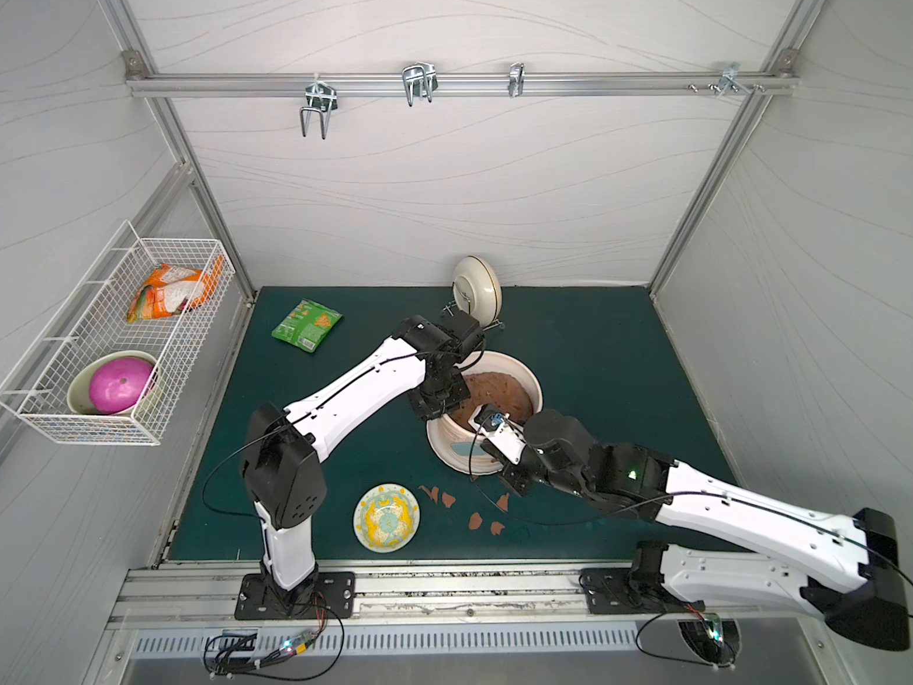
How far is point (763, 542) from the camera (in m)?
0.453
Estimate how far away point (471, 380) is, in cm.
92.8
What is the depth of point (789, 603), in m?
0.498
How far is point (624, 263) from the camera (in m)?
1.206
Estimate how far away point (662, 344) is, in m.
1.133
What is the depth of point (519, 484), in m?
0.631
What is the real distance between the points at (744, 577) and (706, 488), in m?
0.174
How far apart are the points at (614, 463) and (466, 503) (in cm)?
40.9
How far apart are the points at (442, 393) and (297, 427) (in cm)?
26.8
